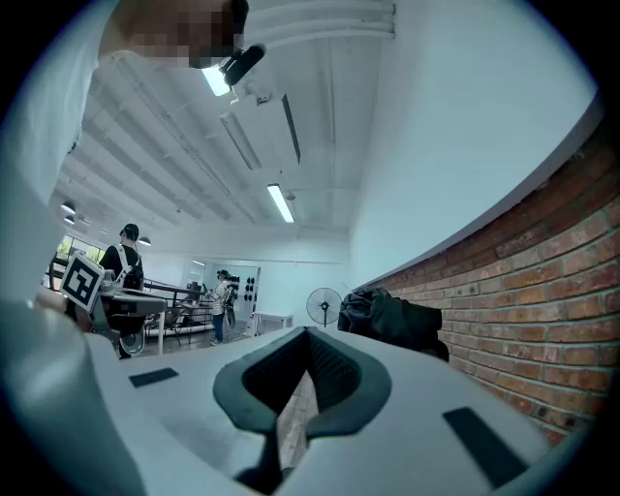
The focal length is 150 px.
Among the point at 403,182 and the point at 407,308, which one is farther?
the point at 403,182

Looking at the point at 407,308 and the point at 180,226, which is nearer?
the point at 407,308

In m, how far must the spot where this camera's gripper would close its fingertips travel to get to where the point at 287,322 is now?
3.323

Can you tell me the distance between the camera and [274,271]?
391.1 centimetres

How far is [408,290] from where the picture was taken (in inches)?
40.70

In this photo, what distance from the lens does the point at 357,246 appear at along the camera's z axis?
8.789 ft

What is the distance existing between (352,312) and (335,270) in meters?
3.228

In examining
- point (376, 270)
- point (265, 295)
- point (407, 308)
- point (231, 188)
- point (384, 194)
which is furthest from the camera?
point (265, 295)

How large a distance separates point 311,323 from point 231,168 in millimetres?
3855

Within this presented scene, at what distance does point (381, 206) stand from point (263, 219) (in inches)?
146.87

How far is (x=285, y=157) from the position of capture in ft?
5.414

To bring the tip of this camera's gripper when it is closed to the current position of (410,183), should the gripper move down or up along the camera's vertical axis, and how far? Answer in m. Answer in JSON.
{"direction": "up", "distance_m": 0.489}

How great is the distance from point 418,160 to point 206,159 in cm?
332.2

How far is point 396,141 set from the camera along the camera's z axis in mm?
879

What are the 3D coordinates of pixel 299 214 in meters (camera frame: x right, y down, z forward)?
(-0.266, -0.942, 3.695)

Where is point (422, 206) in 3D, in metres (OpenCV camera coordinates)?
(0.625, -0.246, 0.676)

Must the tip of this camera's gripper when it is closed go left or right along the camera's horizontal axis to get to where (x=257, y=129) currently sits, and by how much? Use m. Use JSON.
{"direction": "left", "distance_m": 0.571}

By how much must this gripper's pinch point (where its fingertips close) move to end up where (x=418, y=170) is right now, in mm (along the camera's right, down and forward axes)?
(634, -521, 559)

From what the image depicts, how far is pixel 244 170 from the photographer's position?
2628mm

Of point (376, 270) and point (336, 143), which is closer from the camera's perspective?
point (376, 270)

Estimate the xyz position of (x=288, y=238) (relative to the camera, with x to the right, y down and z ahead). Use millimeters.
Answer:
(-632, -354, 4166)

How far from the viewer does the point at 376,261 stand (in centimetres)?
154.2

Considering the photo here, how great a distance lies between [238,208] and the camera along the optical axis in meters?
3.620

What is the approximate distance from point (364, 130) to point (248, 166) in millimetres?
1621

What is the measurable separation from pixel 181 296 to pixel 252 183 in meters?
3.119

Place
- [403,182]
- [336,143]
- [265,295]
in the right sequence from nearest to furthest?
[403,182] → [336,143] → [265,295]

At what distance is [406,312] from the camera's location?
39.2 cm
